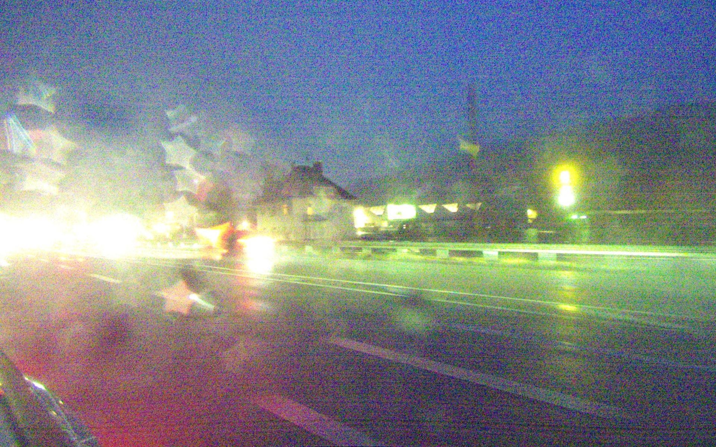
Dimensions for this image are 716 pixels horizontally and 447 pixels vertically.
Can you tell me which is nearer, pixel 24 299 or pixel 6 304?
pixel 6 304

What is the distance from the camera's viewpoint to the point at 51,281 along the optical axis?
37.8 ft

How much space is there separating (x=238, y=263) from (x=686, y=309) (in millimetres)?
14568

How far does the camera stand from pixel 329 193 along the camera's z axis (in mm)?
64432

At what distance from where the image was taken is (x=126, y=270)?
14.1m

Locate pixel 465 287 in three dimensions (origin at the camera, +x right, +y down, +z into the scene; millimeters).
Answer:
(2751, 1528, 9021)

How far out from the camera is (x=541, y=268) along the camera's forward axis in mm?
13096

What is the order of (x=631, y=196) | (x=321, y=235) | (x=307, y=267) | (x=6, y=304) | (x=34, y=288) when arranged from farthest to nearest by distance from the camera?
(x=321, y=235) > (x=631, y=196) > (x=307, y=267) > (x=34, y=288) > (x=6, y=304)

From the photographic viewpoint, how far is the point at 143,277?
12.1 m

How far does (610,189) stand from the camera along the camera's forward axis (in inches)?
1557

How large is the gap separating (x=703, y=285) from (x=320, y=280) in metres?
9.06

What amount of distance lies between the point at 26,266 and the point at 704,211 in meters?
56.2

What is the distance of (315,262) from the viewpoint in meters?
16.2

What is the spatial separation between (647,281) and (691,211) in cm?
4250

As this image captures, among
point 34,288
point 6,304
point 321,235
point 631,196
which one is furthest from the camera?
point 321,235

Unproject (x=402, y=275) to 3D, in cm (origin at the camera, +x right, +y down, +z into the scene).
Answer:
(154, 157, 1135)

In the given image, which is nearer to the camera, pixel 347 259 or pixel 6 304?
pixel 6 304

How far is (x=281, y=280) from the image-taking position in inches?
425

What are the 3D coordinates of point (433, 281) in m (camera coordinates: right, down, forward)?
(2.14, 1.53, 9.81)

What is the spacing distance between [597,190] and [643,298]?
129 feet

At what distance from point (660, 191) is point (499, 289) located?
39.7 meters

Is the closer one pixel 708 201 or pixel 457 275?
pixel 457 275

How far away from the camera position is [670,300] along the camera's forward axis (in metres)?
6.91
